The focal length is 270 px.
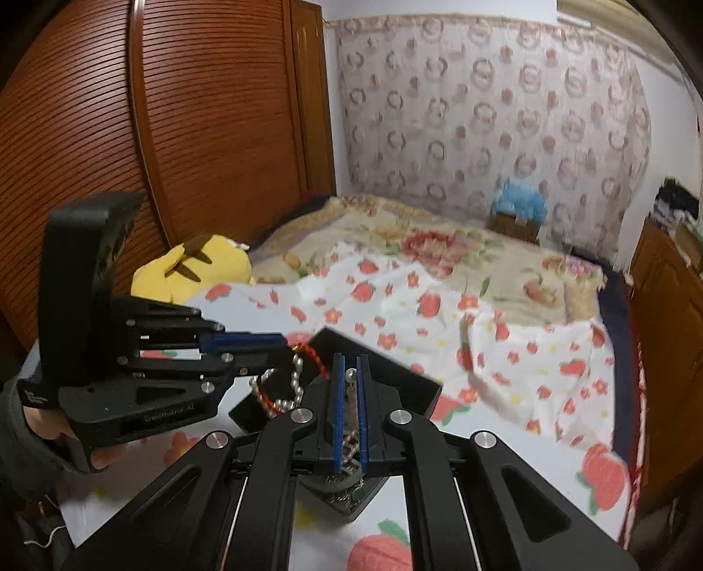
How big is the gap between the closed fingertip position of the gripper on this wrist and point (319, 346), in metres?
0.134

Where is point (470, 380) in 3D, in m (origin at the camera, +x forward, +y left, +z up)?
(0.519, -0.256, -0.178)

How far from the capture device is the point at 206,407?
112 mm

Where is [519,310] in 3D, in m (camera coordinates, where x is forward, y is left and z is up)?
(0.717, -0.521, -0.044)

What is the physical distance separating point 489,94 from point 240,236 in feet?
5.597

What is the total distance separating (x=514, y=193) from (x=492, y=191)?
6.67 inches

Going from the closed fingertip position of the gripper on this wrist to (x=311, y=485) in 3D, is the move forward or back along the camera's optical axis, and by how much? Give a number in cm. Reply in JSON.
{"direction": "forward", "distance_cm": 2.6}

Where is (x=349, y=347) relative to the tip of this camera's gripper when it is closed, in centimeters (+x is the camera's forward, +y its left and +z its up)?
(12.0, 0.2, -1.1)

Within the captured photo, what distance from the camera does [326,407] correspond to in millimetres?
84

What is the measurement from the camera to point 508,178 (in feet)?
4.843

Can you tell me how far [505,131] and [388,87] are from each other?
887 millimetres

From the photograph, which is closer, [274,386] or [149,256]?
[274,386]

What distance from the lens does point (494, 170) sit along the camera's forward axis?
150.0cm

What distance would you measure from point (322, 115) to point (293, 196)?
1109 mm

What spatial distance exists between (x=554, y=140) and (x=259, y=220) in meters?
1.803

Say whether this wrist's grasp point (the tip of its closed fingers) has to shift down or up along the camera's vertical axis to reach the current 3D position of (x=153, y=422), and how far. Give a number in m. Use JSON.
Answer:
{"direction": "down", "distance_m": 0.019}

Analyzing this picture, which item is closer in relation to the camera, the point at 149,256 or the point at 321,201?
the point at 149,256

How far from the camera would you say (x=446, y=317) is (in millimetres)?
693

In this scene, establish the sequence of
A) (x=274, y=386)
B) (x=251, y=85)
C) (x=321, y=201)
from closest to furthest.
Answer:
1. (x=274, y=386)
2. (x=251, y=85)
3. (x=321, y=201)

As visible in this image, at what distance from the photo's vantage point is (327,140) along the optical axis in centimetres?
194.8

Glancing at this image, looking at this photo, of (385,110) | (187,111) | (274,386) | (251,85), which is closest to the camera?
(274,386)

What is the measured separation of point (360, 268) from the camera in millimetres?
889

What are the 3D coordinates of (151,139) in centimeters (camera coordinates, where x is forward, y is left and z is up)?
(56.7, 62.3, 49.2)

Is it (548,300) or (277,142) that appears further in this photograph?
(277,142)

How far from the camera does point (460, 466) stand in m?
0.060

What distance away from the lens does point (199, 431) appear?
0.232 m

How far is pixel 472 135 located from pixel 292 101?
3.915 ft
